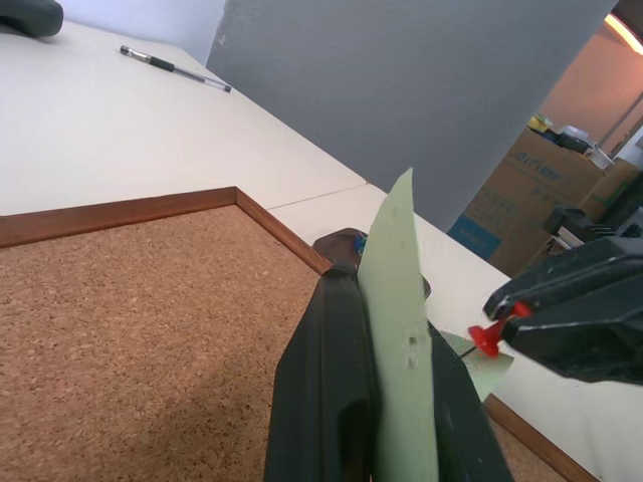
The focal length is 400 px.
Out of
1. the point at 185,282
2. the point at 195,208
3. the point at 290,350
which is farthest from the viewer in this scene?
the point at 195,208

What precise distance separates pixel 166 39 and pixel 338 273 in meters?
0.810

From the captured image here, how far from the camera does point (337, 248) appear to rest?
311mm

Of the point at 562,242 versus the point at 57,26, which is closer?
the point at 562,242

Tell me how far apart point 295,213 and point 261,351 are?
19.7 cm

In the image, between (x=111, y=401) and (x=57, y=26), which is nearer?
(x=111, y=401)

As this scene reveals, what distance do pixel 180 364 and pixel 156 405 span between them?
0.020 m

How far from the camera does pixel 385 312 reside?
7.0cm

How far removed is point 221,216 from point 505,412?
0.211m

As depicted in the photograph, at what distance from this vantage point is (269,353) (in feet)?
0.595

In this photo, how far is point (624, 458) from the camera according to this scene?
27.4cm

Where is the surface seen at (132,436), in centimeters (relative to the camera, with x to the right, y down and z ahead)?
(-6.0, 6.1, 12.4)

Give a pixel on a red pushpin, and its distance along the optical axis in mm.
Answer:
(486, 340), 92 mm

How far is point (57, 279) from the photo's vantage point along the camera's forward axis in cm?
15.9

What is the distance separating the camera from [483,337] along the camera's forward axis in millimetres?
92

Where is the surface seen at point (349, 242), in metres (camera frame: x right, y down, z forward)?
(0.022, -0.002, 0.329)

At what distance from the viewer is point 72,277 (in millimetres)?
163

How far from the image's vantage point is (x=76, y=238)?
182 millimetres
